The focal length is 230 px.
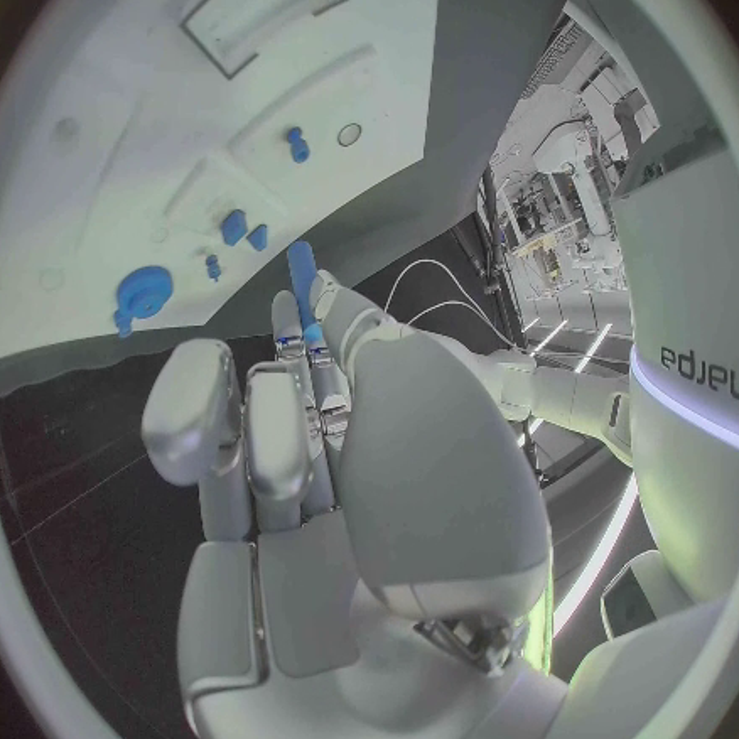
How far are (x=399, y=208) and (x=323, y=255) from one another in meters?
0.150

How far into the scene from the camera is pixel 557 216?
2189 millimetres

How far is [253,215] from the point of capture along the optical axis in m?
0.188

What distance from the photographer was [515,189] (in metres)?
2.315

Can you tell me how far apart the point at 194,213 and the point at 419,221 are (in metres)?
0.437

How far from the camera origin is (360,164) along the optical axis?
206 mm

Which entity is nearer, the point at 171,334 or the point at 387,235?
the point at 171,334

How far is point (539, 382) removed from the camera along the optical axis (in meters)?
0.355

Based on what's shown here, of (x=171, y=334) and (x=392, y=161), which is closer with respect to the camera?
(x=392, y=161)

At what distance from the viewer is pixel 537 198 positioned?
7.412 ft

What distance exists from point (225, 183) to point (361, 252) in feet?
1.182

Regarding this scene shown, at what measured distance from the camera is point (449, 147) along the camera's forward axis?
238mm

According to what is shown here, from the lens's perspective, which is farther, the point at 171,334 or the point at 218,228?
the point at 171,334

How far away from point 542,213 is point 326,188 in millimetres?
3561

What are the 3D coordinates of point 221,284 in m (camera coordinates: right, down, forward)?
(-0.204, -0.094, 0.268)

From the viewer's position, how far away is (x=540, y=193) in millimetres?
2207

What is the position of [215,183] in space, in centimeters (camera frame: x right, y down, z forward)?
(-12.0, -11.5, 13.0)

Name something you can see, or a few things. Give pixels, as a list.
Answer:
- blue peg (301, 274)
